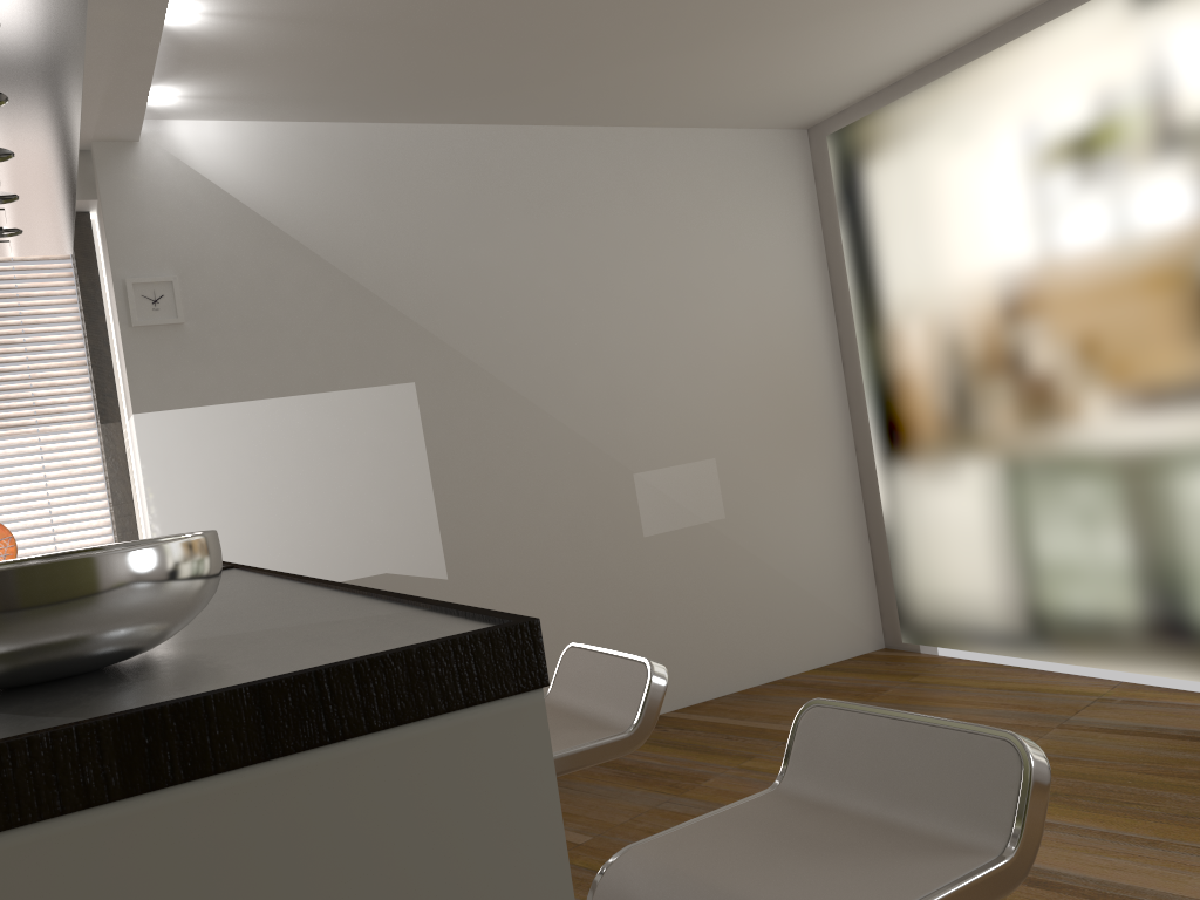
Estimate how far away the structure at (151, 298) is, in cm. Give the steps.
Edges: (128, 301), (181, 301)
Actual size ~ 20.1 cm
Size in pixels = 181 - 128 = 53 px
Focal length ~ 1040 px
Depth = focal length * actual size / size in pixels = 1040 * 20.1 / 53 = 394.4 cm
